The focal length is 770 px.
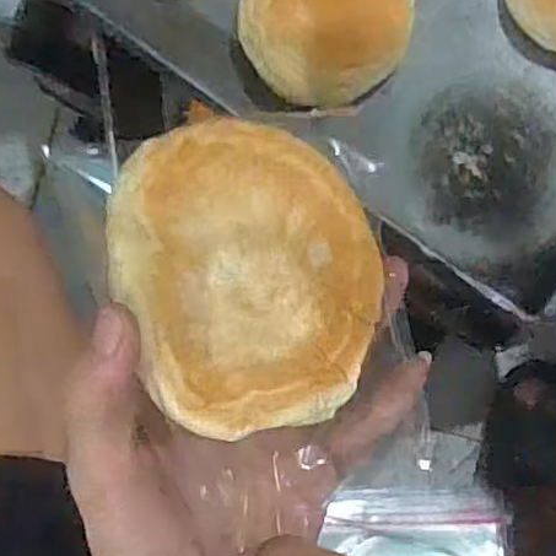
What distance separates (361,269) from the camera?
268 mm

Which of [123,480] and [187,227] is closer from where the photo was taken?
[123,480]

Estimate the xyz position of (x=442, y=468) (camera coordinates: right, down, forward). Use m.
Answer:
(0.174, 0.201, 0.779)

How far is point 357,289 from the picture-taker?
26.6cm

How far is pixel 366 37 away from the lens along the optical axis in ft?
1.479

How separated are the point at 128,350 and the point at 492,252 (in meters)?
0.302

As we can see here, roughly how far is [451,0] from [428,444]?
1.467 feet

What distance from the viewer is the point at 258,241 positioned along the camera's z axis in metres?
0.271

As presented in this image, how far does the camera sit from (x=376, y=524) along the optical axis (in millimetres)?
441

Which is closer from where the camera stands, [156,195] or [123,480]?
[123,480]

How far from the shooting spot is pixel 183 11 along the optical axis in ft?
1.656

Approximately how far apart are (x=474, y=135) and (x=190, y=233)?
26.7cm

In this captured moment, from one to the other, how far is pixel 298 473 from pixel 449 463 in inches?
21.35

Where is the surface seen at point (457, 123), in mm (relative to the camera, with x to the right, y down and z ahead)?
(108, -88, 477)

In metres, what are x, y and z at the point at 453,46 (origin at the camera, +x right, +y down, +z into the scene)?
(0.104, -0.131, 0.479)

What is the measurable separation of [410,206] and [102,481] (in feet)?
0.954

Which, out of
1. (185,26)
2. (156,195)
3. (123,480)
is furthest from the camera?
(185,26)

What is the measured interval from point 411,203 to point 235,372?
0.812ft

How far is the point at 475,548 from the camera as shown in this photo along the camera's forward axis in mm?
434

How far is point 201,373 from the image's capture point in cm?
24.8

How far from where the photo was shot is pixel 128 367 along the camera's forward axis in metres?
0.225

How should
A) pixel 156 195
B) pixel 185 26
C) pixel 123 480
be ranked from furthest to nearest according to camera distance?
pixel 185 26 → pixel 156 195 → pixel 123 480
